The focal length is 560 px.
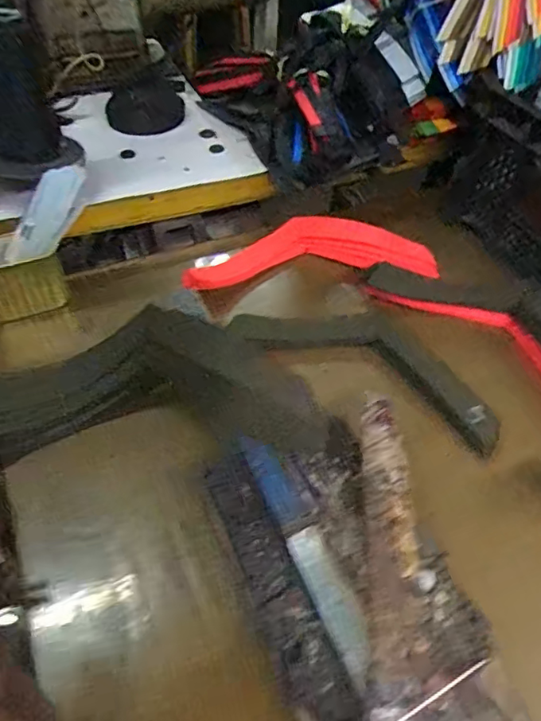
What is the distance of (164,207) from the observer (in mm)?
791

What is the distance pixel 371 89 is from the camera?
0.801 m

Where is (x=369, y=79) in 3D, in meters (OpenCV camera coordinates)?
(0.141, -0.400, 0.796)

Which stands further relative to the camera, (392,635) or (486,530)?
(486,530)

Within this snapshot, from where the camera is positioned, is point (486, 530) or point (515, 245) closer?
point (486, 530)

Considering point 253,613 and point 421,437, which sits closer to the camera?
point 253,613

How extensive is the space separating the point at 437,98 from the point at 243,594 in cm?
68.6

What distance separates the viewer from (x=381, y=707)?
35.1cm

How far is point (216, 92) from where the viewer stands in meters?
0.926

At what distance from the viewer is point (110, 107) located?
843 millimetres

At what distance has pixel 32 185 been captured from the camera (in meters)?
0.732

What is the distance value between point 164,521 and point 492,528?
305 millimetres

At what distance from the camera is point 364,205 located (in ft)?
2.833

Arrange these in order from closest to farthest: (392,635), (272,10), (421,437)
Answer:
(392,635) → (421,437) → (272,10)

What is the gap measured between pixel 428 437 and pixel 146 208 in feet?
1.594

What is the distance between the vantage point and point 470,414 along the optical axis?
1.879ft

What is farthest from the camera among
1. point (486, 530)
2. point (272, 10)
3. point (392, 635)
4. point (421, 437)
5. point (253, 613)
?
point (272, 10)

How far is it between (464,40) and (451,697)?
2.254ft

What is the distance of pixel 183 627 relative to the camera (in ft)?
1.492

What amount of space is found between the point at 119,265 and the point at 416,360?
41.9cm

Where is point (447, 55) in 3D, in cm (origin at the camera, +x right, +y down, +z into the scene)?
(21.5, -37.1, 68.1)

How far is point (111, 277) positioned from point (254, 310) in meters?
0.214

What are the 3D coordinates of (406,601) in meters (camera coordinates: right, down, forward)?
(0.094, 0.166, 0.386)
